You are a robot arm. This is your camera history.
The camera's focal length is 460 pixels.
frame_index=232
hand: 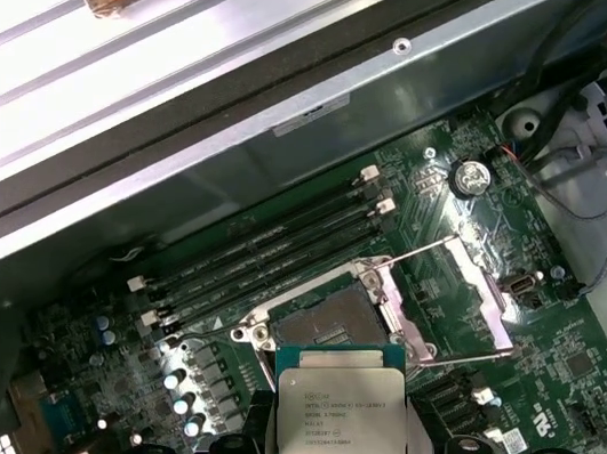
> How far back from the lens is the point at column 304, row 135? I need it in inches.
7.4 inches
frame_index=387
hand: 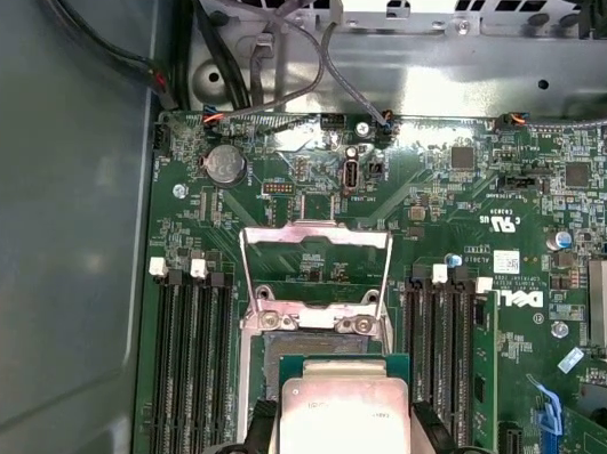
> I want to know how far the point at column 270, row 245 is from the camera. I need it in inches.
9.2 inches
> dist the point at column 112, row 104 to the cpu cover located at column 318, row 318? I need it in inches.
5.4 inches
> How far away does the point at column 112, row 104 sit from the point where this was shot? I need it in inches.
8.0 inches
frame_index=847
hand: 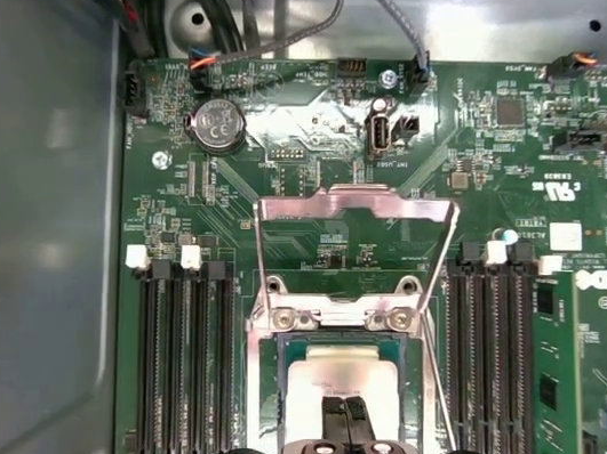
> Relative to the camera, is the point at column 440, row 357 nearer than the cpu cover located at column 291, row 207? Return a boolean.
False
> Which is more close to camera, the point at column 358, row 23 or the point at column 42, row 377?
The point at column 42, row 377
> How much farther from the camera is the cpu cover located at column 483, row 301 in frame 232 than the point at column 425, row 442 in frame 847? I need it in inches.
1.1 inches
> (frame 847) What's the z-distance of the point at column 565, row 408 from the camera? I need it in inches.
6.2 inches
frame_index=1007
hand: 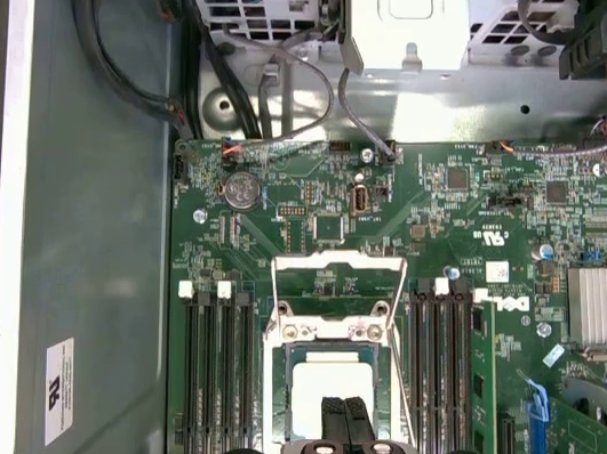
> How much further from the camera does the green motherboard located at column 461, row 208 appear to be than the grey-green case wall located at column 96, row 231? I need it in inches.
3.4 inches
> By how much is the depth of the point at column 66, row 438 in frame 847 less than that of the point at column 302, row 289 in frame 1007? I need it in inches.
4.1 inches
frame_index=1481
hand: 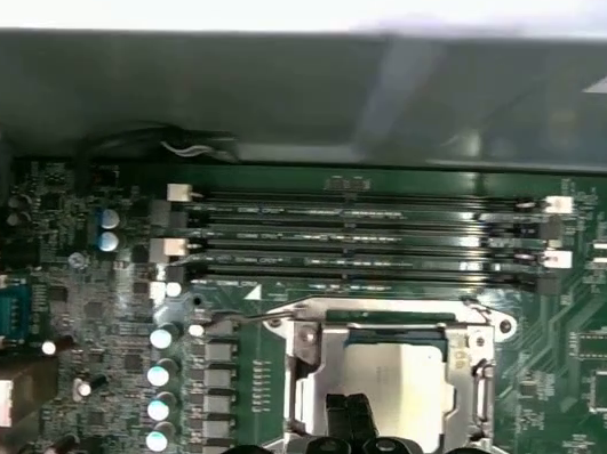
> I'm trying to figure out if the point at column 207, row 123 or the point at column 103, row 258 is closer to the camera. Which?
The point at column 207, row 123
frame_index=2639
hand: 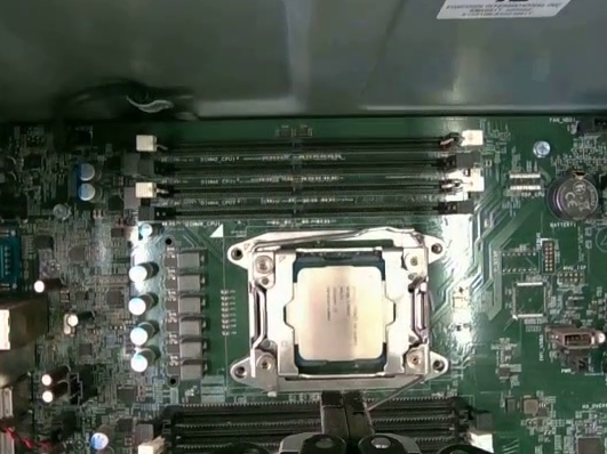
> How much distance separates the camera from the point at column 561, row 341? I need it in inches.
8.0 inches
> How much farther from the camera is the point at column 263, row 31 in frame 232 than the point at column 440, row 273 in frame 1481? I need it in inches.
4.6 inches
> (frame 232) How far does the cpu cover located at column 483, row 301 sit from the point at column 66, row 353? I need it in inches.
9.1 inches
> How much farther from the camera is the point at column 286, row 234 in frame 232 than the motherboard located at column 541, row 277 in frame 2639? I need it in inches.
1.9 inches
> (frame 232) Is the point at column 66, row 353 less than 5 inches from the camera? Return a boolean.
False
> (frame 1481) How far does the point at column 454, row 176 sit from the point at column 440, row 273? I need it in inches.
1.6 inches
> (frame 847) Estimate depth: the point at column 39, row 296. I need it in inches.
5.3 inches
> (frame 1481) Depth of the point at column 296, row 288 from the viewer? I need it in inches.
7.2 inches
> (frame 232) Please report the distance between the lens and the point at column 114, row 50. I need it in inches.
11.9 inches
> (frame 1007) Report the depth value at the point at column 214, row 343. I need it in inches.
9.8 inches
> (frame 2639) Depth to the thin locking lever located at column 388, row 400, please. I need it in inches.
8.3 inches
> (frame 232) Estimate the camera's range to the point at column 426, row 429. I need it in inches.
4.8 inches
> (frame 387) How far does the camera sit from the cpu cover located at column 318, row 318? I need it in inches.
8.7 inches
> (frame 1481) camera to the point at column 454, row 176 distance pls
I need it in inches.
7.2 inches
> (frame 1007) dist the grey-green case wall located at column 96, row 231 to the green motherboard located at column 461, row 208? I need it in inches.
7.4 inches
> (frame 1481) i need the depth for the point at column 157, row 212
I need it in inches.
7.1 inches
